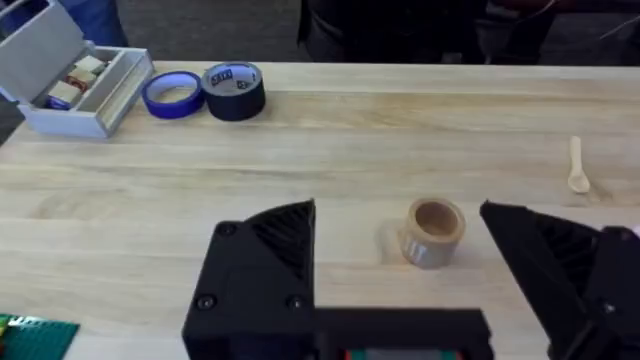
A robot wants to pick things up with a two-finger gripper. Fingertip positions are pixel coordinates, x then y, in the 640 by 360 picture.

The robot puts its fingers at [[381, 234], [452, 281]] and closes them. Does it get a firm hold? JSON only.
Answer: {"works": false, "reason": "slips"}

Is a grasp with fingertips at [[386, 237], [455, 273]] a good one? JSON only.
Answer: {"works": false, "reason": "slips"}

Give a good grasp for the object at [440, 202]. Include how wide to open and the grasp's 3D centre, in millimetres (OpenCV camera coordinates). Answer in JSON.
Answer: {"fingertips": [[395, 220], [466, 250]], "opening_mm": 80, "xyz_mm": [124, 56, 399]}

